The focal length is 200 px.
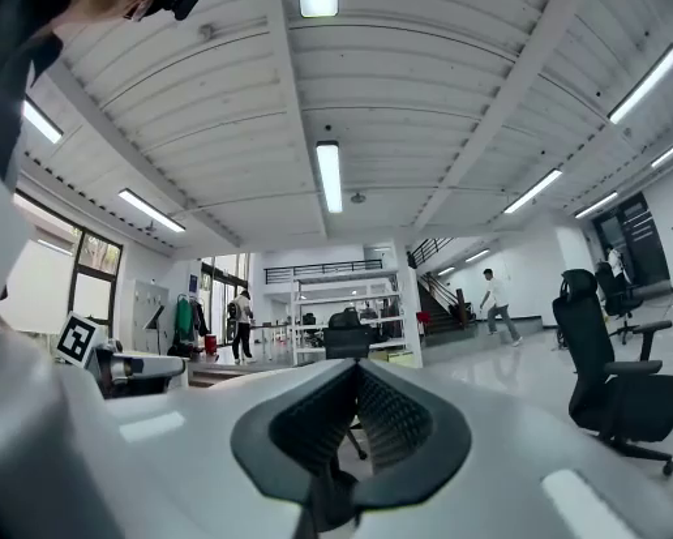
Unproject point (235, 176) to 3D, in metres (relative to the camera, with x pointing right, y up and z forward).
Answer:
(-1.307, 1.157, 2.267)

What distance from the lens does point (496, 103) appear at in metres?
1.14

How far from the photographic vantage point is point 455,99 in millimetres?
1274

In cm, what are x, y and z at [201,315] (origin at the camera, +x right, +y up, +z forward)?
(-362.5, -121.7, 479.2)

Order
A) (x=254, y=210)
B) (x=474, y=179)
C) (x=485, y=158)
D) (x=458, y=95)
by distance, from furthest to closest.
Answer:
(x=254, y=210), (x=474, y=179), (x=485, y=158), (x=458, y=95)

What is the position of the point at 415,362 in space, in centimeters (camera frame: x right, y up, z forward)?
(132.1, -161.0, 303.7)

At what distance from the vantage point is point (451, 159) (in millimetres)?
2052

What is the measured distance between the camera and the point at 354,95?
4.462 feet

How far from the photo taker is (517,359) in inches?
86.92

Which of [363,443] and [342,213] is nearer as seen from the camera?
[363,443]

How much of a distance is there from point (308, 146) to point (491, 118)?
6.271 ft

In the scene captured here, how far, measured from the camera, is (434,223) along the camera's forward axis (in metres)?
3.82

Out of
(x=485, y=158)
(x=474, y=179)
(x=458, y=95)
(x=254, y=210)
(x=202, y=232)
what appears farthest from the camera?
(x=202, y=232)

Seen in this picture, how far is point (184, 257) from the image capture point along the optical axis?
4188mm

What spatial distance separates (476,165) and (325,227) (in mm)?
2669

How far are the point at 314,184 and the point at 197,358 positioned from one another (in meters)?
4.93

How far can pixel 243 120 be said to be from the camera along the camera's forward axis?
4.981ft

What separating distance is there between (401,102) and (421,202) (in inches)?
76.64

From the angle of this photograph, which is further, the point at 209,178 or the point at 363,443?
the point at 209,178

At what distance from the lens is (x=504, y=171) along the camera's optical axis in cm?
211.2

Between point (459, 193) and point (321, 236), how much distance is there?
270.9 centimetres

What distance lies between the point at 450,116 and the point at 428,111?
0.851 ft

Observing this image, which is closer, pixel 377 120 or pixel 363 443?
pixel 363 443
